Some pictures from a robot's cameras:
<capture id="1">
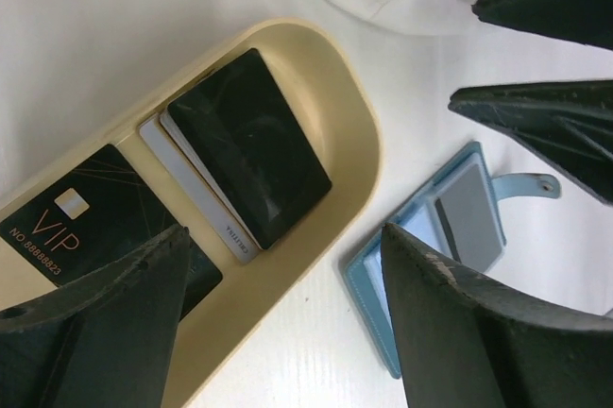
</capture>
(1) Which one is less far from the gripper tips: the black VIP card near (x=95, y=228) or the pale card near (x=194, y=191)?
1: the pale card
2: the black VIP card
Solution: 1
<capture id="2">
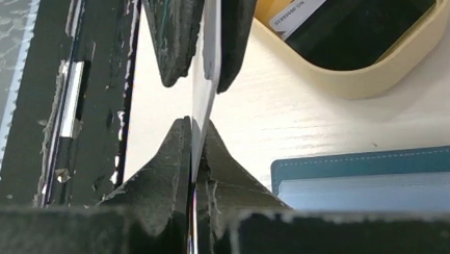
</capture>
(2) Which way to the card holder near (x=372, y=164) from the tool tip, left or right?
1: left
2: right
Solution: 2
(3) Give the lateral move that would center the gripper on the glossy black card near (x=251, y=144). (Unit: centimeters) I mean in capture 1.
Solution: 1.6 centimetres left.
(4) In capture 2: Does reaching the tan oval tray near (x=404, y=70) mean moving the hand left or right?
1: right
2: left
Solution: 1
